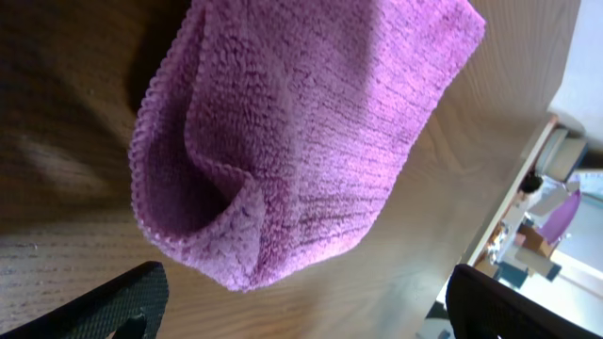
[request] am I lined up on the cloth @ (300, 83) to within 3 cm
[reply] Nope.
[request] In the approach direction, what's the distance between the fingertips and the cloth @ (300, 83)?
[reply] 1.4 in.
